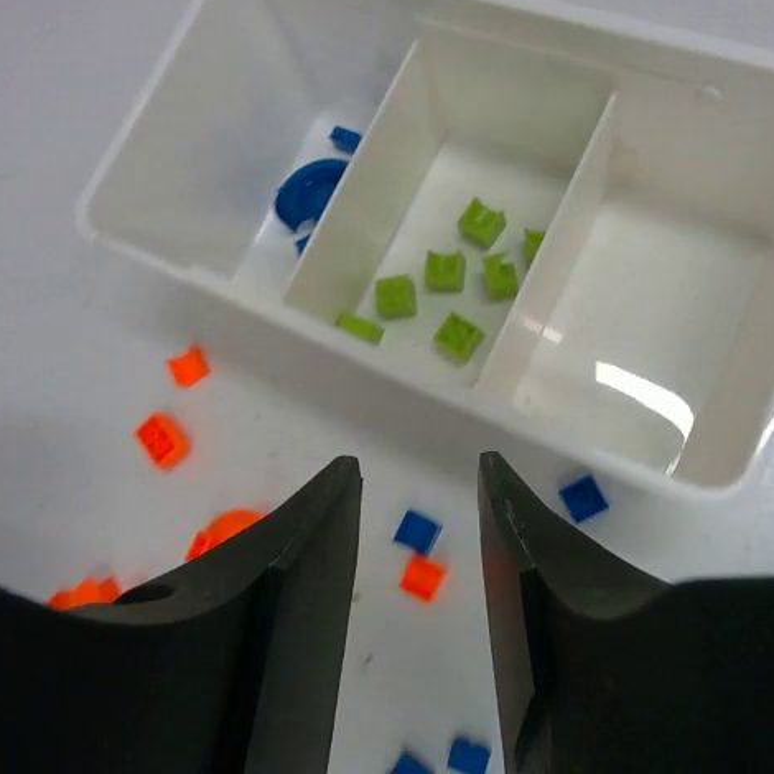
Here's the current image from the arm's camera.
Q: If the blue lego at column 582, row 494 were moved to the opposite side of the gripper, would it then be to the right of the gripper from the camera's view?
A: no
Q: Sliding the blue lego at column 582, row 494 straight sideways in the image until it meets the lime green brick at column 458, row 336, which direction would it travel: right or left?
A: left
